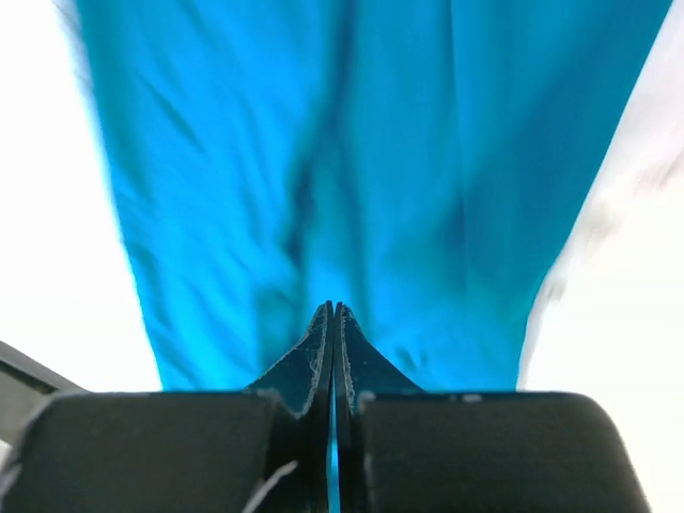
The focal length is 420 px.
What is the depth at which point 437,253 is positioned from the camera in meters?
0.166

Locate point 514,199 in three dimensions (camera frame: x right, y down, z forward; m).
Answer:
(0.061, -0.020, 0.146)

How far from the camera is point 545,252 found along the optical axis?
15.5 centimetres

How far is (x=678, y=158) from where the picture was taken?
0.422ft

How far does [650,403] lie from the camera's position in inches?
6.83

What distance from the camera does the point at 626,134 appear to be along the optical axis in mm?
130

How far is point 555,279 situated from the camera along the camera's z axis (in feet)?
0.524

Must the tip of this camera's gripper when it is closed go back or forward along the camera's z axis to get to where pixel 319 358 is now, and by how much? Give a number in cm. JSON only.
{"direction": "back", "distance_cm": 5.4}

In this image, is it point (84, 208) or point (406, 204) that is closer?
point (406, 204)

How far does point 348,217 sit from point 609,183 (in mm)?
92

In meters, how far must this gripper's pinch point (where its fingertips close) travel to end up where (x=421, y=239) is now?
0.047

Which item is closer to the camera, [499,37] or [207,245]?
[499,37]

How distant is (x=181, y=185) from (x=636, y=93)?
173 millimetres

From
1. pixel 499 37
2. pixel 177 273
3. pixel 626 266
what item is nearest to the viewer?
pixel 499 37

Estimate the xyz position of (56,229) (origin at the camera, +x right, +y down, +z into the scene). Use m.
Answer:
(-0.162, -0.016, 0.236)

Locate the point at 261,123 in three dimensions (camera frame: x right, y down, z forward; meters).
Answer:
(-0.030, -0.052, 0.161)

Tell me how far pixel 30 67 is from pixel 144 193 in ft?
0.241

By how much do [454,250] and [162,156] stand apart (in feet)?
0.430

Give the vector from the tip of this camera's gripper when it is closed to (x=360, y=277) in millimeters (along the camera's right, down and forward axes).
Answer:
(11, -12, 33)

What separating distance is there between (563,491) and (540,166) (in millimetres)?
130

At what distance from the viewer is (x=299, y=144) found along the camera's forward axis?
161 mm

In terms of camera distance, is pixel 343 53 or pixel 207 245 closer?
pixel 343 53

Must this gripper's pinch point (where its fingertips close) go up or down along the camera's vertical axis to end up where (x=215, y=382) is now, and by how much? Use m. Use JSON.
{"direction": "down", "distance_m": 0.054}

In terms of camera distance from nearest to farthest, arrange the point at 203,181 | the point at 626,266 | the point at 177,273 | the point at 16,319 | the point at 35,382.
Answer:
the point at 626,266 < the point at 203,181 < the point at 177,273 < the point at 16,319 < the point at 35,382

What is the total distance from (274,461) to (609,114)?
0.140 meters

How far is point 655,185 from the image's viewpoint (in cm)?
13.4

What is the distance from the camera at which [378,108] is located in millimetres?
144
